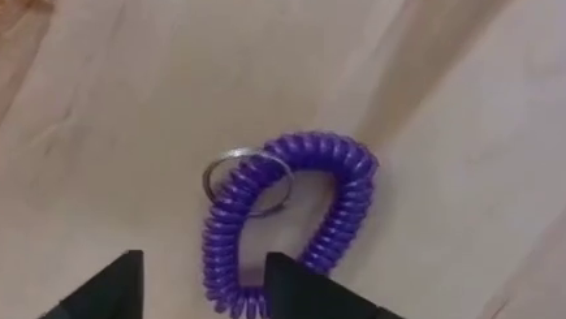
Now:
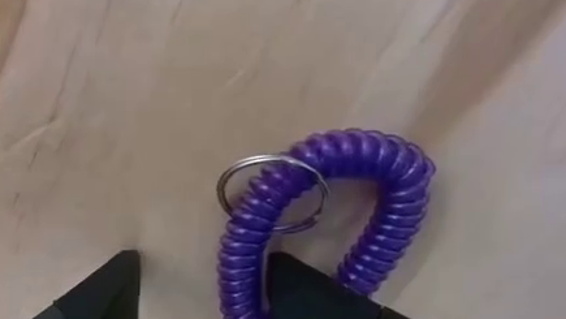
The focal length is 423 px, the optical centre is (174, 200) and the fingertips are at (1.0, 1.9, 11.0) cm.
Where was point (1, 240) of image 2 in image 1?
[14, 223]
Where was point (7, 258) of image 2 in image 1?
[17, 236]
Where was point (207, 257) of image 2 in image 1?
[191, 237]
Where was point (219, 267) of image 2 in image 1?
[204, 246]
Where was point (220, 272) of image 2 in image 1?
[204, 251]
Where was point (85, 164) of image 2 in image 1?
[90, 157]
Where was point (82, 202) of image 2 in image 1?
[86, 190]
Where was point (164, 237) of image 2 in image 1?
[155, 221]
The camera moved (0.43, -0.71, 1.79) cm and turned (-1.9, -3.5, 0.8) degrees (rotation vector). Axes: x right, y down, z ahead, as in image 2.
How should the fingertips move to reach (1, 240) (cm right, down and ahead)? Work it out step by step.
Same point in image 1: (14, 223)
Lens distortion: small
With the camera's turn undone = (14, 223) rotated by (1.9, 3.5, -0.8) degrees = (43, 211)
Shift in x = 43 - 1 = 42 px
Pixels from centre = 43 - 174 = -131 px
Depth = (focal length * move right - pixels from centre * move ahead) / shift = (423 * 0.43 - (-131) * 1.79) / 42 = (181.89 - (-234.49)) / 42 = 416.38 / 42 = 9.9 cm
Right of the camera = (x - centre x) * depth / focal length = (1 - 174) * 9.9 / 423 = -4.0 cm
Down from the camera = (y - centre y) * depth / focal length = (240 - 200) * 9.9 / 423 = 0.9 cm
From the fingertips = (right, down, depth) - fingertips = (-4.0, 0.9, 9.9) - (1.0, 1.9, 11.0) = (-5.0, -1.0, -1.1) cm
Between the fingers? no
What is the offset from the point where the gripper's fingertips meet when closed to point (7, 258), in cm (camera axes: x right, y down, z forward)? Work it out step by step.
Same point in image 1: (17, 236)
Lens distortion: small
With the camera's turn undone = (17, 236) rotated by (1.9, 3.5, -0.8) degrees = (47, 223)
Shift in x = 47 - 7 = 40 px
Pixels from centre = 47 - 174 = -127 px
Depth = (focal length * move right - pixels from centre * move ahead) / shift = (423 * 0.43 - (-127) * 1.79) / 40 = (181.89 - (-227.33)) / 40 = 409.22 / 40 = 10.2 cm
Right of the camera = (x - centre x) * depth / focal length = (7 - 174) * 10.2 / 423 = -4.0 cm
Down from the camera = (y - centre y) * depth / focal length = (258 - 200) * 10.2 / 423 = 1.4 cm
From the fingertips = (right, down, depth) - fingertips = (-4.0, 1.4, 10.2) - (1.0, 1.9, 11.0) = (-5.0, -0.5, -0.8) cm
Between the fingers? no
